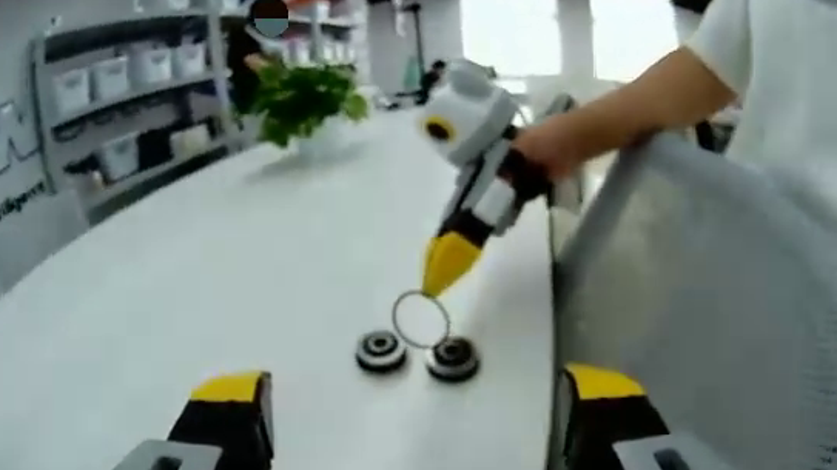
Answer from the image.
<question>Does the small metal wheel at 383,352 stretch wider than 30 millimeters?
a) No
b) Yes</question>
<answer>b</answer>
